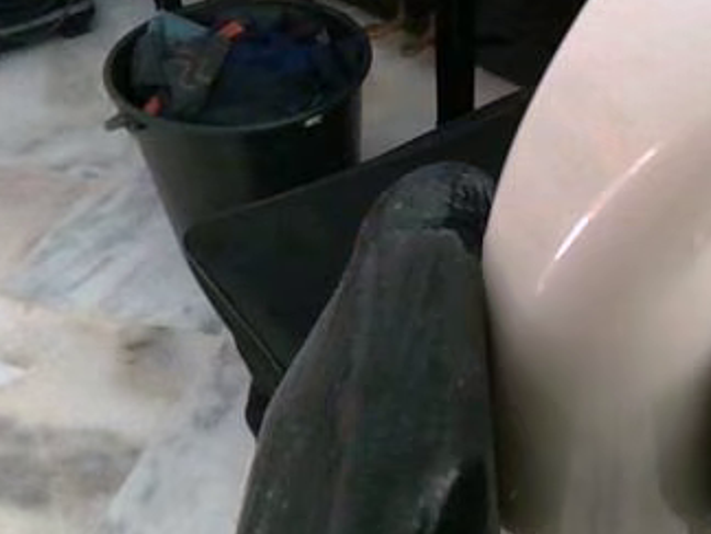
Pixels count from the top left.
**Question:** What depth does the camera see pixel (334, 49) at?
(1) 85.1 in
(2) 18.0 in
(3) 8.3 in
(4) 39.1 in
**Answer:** 4

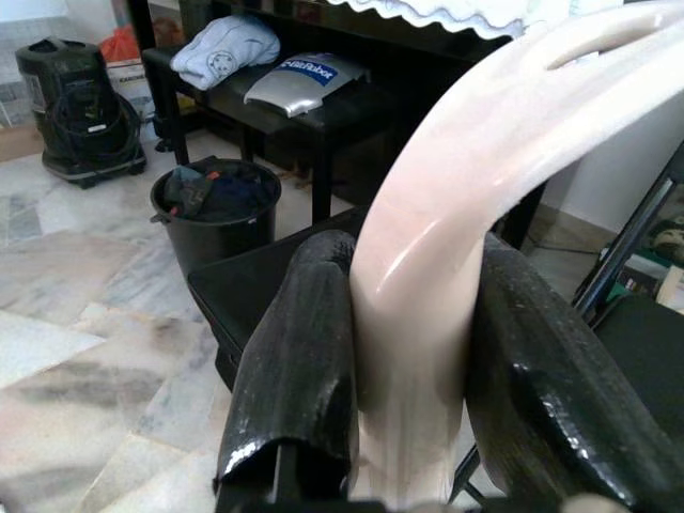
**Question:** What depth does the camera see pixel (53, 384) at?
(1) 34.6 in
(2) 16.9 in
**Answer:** 1

